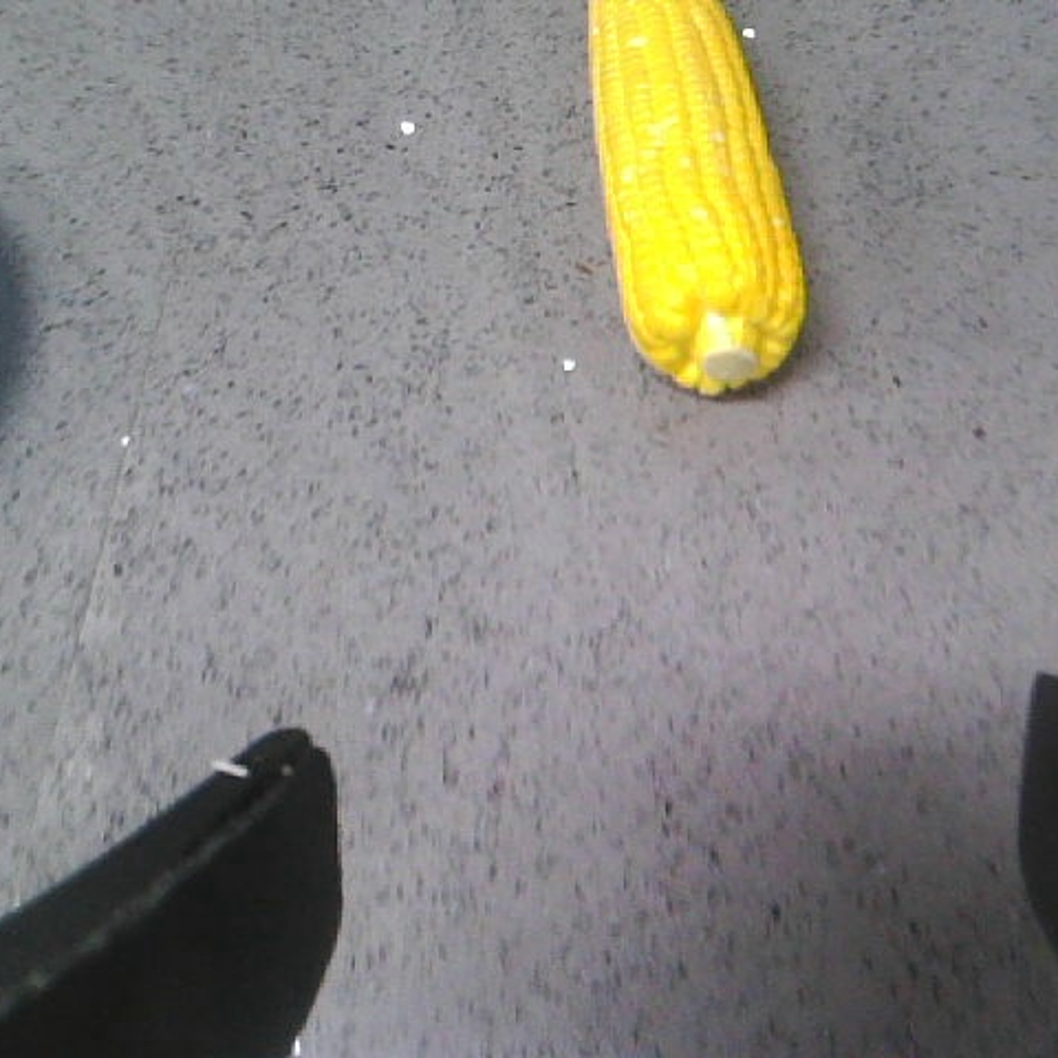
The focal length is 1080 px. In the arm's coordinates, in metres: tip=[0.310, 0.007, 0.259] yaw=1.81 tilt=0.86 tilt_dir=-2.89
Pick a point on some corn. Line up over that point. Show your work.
Corn: at (695, 197)
Where the gripper would land: (703, 959)
Offset right in the image ≈ 0.003 m
Offset up in the image ≈ 0.178 m
Image right, in the arm's axes = (cos(yaw), sin(yaw)) = (cos(1.81), sin(1.81)) = (-0.237, 0.972)
Image up, in the arm's axes = (-sin(yaw), cos(yaw)) = (-0.972, -0.237)
Move = offset right × image right + offset up × image up = 0.003 × (-0.237, 0.972) + 0.178 × (-0.972, -0.237) = (-0.174, -0.039) m
Target = tip + move = (0.310, 0.007) + (-0.174, -0.039) = (0.136, -0.032) m
Length of the move = √((-0.174)² + (-0.039)²) = 0.178 m
Lined up to begin with (within 0.02 m)? 0.178 ≥ 0.02, so no
